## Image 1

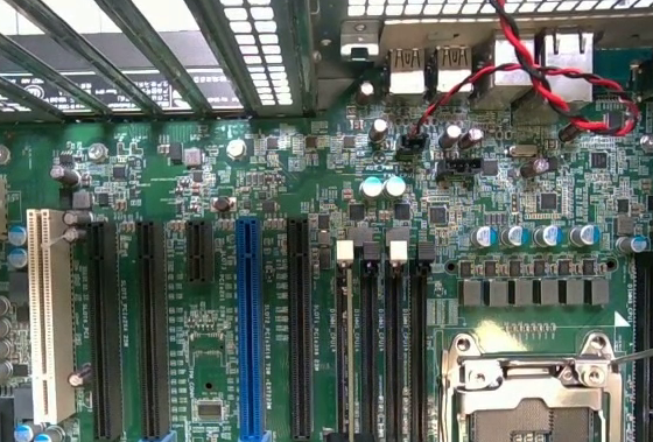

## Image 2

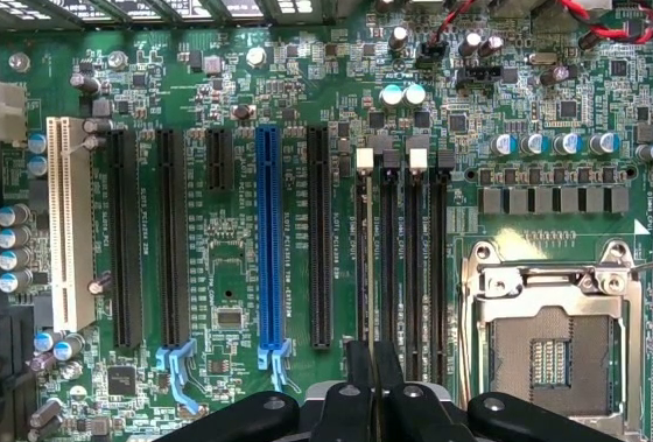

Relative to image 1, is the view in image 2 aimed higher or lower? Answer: Lower.
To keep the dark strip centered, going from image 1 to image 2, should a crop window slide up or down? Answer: Up.
